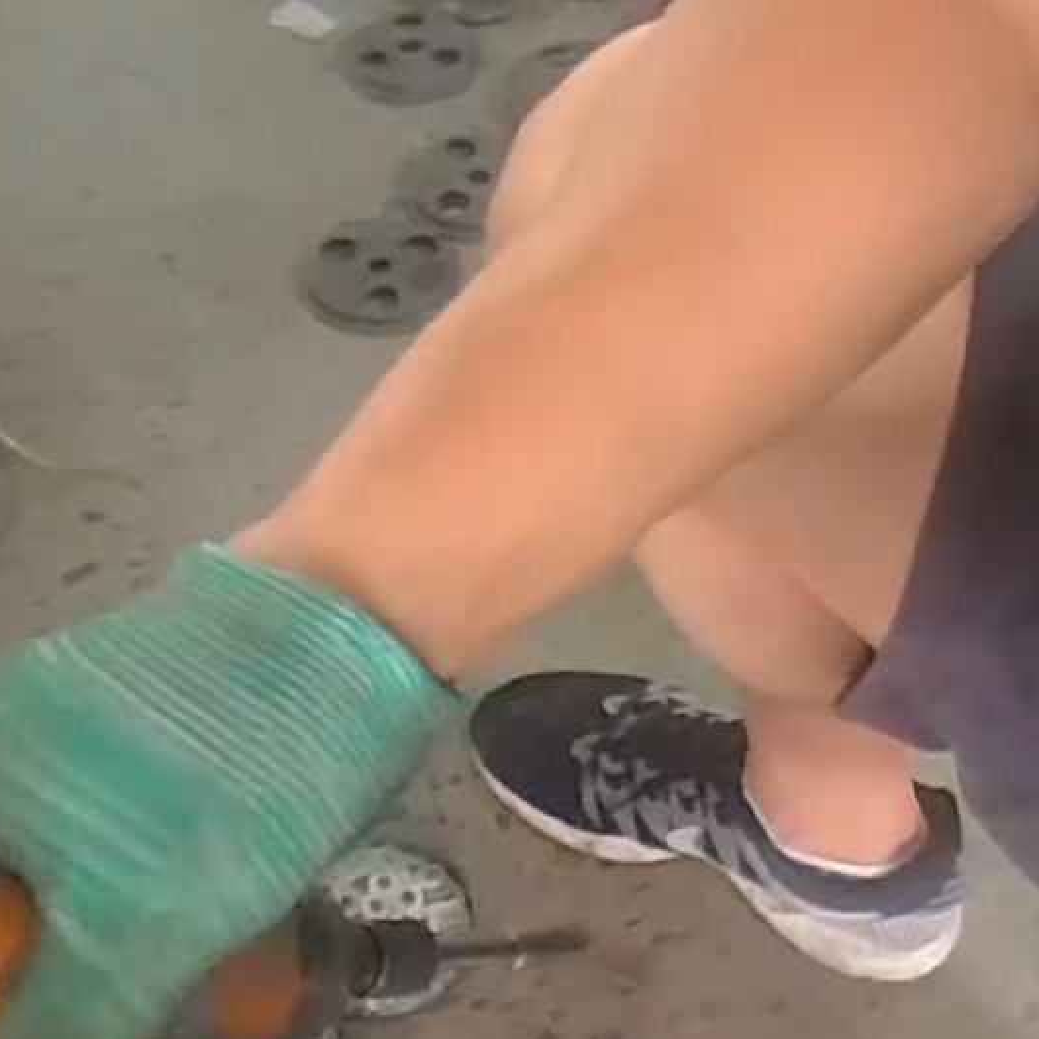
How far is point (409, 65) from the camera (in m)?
1.192
